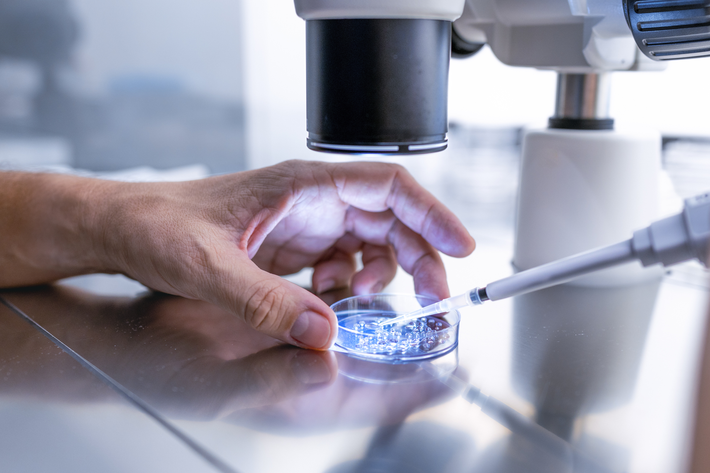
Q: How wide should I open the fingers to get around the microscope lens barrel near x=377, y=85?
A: around 6.2 cm
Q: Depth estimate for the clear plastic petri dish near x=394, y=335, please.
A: around 38.3 cm
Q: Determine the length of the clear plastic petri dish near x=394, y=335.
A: around 6.2 cm
